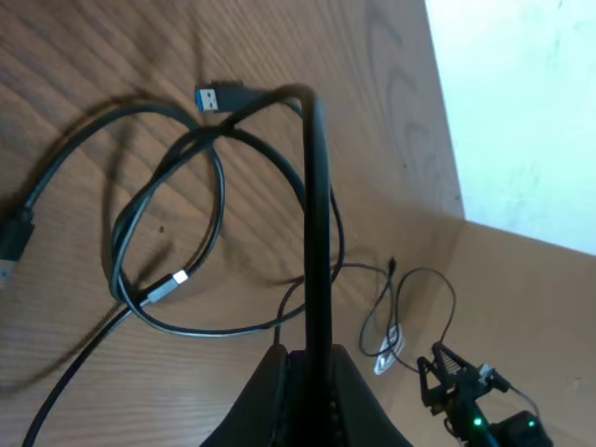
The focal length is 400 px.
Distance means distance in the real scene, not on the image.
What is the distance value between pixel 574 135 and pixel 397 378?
69.5 cm

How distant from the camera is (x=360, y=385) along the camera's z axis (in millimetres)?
72

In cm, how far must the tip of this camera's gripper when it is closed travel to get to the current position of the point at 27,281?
16.1

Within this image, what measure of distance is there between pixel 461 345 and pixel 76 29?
1078 mm

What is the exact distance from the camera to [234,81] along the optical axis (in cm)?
26.0

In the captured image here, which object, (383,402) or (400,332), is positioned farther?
(383,402)

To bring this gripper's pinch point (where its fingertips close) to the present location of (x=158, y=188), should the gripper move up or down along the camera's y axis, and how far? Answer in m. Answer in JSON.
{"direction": "up", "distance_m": 0.055}

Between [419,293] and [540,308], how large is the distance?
1.110ft

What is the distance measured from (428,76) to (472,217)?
2.111ft

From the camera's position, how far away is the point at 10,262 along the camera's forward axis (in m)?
0.18

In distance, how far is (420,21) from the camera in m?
0.47

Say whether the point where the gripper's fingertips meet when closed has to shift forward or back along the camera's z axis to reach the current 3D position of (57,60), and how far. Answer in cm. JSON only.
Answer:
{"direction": "forward", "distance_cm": 7.8}

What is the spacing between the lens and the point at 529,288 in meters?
1.00

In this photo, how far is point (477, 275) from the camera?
106.4 centimetres

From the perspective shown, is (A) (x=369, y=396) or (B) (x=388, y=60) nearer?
(A) (x=369, y=396)

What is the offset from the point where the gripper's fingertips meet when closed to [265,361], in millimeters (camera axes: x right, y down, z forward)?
(-8, -6, -13)

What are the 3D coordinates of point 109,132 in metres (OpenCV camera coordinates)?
(-0.094, -0.046, 0.203)

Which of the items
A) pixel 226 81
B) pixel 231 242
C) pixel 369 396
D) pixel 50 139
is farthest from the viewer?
pixel 231 242

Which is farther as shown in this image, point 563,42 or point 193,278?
point 563,42

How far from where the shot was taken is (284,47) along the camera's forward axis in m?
0.29

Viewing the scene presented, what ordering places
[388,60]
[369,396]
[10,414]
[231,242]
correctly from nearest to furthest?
[369,396]
[10,414]
[231,242]
[388,60]

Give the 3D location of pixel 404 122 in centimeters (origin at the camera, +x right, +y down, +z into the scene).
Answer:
(13.9, -13.3, 52.6)

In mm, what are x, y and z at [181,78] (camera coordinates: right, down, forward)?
(-65, -81, 227)

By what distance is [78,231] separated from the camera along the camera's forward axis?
20.5 cm

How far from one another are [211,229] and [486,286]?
37.66 inches

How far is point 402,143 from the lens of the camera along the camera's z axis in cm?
54.3

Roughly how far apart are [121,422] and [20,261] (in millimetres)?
143
